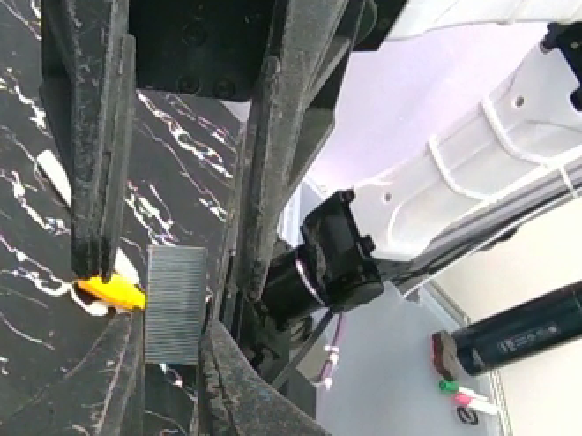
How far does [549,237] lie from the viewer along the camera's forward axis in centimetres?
117.0

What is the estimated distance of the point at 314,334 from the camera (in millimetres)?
695

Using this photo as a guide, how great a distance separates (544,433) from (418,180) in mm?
689

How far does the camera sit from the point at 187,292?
5.83 inches

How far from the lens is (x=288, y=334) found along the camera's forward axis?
0.66 m

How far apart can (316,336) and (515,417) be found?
0.52 meters

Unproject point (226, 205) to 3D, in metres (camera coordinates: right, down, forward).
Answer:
(-0.067, -0.012, 0.710)

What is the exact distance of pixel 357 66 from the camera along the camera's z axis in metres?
0.84

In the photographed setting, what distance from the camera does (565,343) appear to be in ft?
3.07

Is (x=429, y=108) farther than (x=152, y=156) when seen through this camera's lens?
Yes

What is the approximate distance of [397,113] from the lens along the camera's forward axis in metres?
0.88

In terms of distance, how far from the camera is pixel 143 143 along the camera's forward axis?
2.101ft

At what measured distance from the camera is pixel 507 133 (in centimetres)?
49.2

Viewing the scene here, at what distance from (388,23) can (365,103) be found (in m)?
0.56

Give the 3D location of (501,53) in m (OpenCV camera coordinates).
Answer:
(0.231, -0.182, 0.824)

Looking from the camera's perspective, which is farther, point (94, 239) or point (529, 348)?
point (529, 348)

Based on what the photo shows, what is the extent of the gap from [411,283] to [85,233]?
85.8 cm

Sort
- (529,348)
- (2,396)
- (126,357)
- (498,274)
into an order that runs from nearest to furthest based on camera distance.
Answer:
1. (126,357)
2. (2,396)
3. (529,348)
4. (498,274)

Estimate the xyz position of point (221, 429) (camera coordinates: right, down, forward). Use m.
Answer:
(-0.009, 0.026, 0.085)

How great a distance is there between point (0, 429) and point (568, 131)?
0.45 meters

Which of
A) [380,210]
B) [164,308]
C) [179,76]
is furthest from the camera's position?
[380,210]

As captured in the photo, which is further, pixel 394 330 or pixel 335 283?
pixel 394 330

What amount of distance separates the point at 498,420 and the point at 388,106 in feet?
1.57
